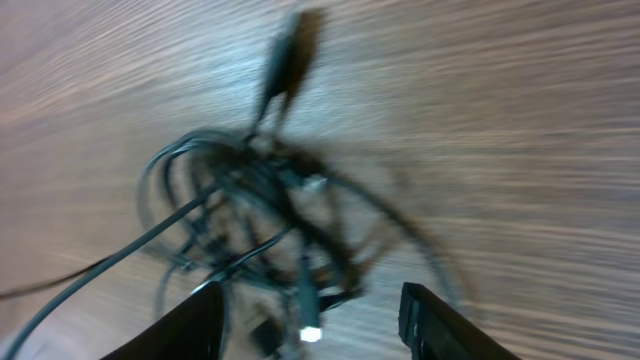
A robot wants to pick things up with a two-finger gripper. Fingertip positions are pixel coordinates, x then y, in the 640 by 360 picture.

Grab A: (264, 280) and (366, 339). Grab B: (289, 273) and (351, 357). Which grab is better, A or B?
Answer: A

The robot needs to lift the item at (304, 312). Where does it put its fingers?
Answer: [[291, 306], [340, 295]]

